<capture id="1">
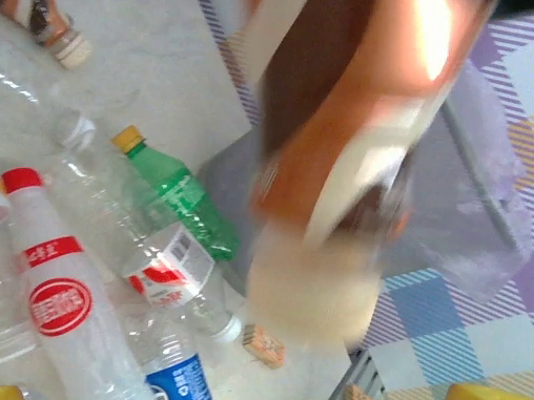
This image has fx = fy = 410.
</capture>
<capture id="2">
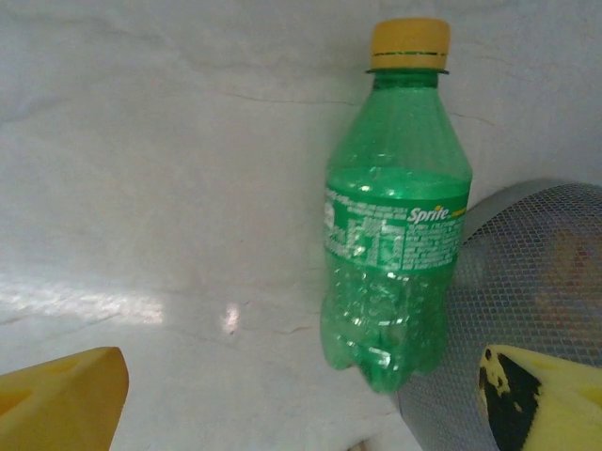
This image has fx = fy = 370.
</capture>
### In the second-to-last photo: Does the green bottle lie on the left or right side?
left

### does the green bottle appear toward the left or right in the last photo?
right

